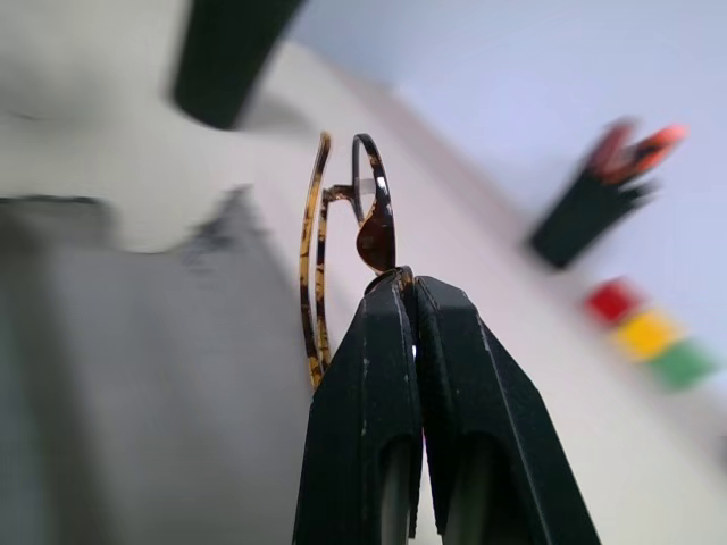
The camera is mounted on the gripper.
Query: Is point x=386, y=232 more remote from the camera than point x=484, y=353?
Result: Yes
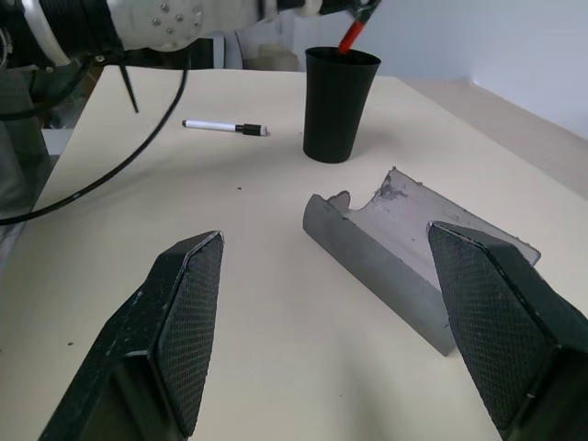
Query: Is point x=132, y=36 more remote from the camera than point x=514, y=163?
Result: No
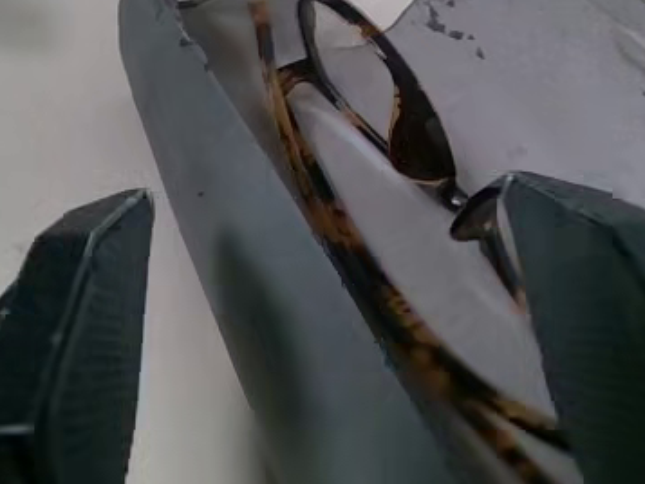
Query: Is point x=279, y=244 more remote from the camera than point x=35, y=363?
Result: Yes
